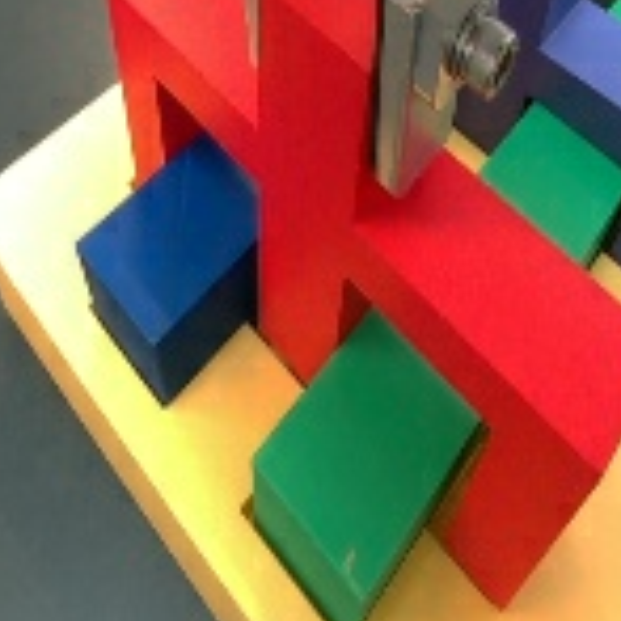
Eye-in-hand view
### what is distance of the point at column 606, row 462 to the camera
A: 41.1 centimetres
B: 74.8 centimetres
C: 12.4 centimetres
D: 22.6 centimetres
C

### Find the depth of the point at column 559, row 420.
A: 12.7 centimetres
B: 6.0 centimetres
A

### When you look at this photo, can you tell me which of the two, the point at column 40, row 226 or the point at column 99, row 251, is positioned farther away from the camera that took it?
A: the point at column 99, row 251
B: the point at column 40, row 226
B

